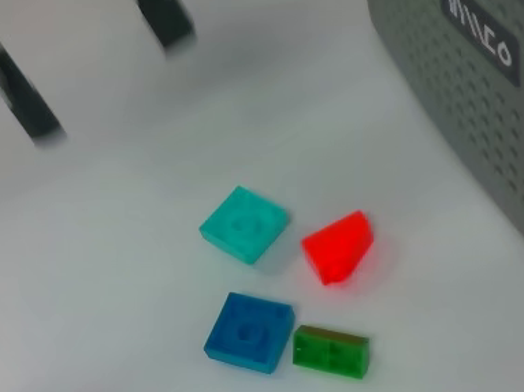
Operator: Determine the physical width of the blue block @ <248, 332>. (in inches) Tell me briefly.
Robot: The width across the blue block @ <248, 332> works out to 1.3 inches.
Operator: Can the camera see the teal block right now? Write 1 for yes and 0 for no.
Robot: 1
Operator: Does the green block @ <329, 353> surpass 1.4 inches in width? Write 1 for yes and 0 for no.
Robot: 0
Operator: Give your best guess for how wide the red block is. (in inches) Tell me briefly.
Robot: A grasp on the red block requires a jaw opening of about 0.9 inches.
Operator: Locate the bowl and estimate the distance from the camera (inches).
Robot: I can't tell, because I don't see any bowl.
